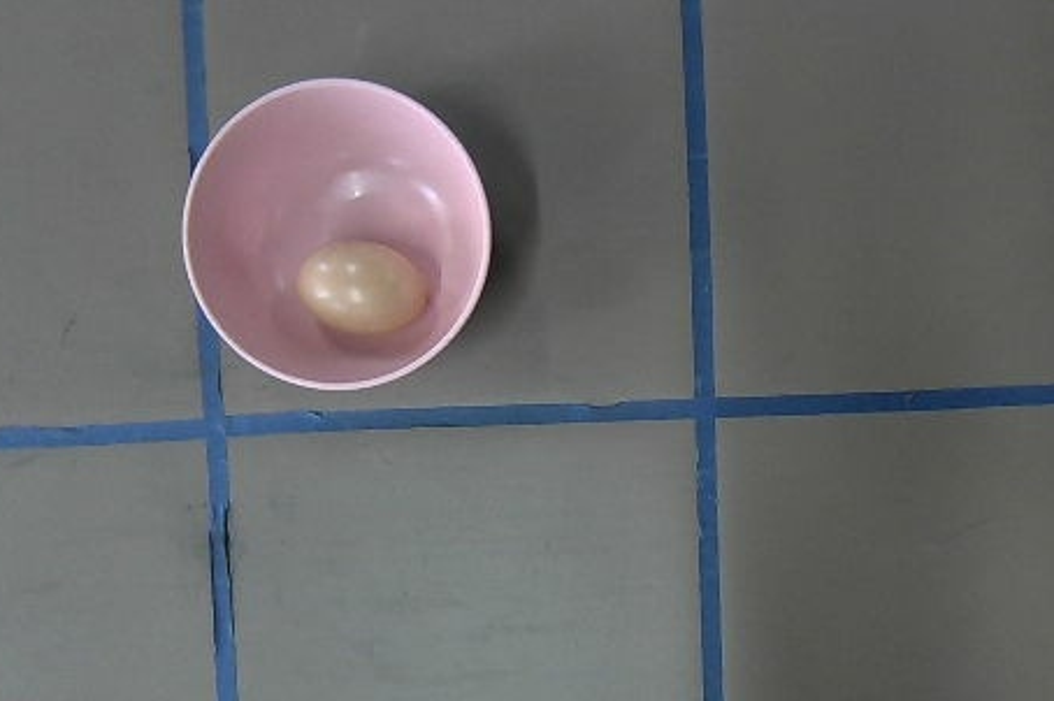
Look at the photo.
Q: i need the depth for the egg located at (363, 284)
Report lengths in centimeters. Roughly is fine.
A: Its depth is about 49 cm.
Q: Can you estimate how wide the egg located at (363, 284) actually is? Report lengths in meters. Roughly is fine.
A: That'd be about 0.06 m.
